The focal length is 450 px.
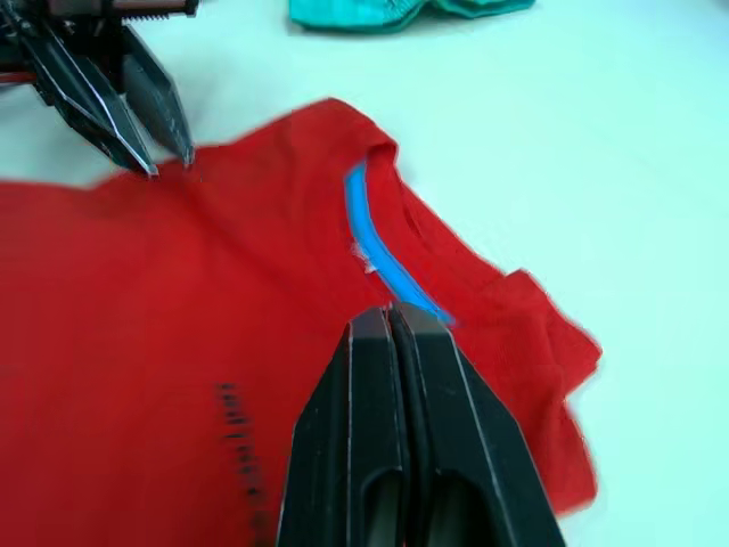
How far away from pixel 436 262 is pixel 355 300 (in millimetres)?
39

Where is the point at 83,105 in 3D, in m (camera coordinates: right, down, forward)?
(-0.111, -0.065, 0.174)

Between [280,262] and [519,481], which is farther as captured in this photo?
[280,262]

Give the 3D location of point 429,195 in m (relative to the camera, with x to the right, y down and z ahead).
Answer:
(0.034, -0.039, 0.232)

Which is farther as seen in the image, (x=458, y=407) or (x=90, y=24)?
(x=90, y=24)

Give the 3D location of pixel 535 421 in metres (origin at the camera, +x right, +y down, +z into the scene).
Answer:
(0.052, 0.046, 0.134)

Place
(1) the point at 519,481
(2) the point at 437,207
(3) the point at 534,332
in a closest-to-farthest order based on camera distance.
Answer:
1. (1) the point at 519,481
2. (3) the point at 534,332
3. (2) the point at 437,207

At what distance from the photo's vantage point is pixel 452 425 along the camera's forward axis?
61mm

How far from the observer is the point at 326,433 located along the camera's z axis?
0.061 metres

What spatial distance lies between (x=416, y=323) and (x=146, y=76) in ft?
0.628

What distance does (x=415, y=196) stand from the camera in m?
0.220

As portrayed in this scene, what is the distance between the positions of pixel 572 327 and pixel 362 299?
81mm

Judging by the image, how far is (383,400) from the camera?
0.064 meters

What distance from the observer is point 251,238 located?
0.635ft

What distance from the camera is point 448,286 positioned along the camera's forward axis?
0.177 m

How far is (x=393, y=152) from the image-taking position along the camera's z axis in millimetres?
232

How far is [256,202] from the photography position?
206mm

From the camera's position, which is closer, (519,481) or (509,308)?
(519,481)

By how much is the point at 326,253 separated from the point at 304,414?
0.127 m

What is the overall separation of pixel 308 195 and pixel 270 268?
4.2 cm

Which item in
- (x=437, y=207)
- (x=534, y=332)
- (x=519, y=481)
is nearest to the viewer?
(x=519, y=481)

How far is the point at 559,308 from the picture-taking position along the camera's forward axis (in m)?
0.181

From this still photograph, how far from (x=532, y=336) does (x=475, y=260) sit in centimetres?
5.2
